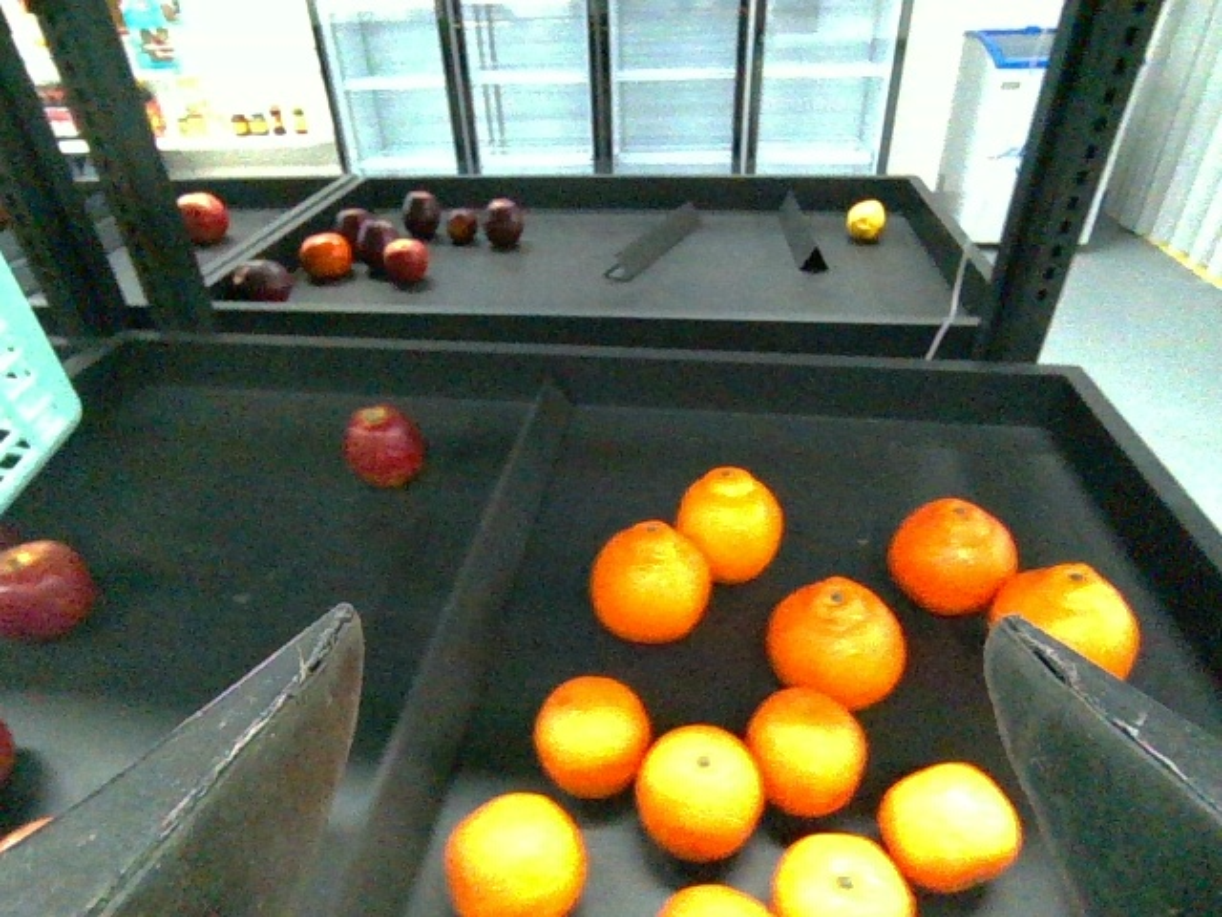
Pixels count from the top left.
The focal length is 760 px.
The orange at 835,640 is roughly 10cm across.
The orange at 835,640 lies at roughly 52cm from the camera.
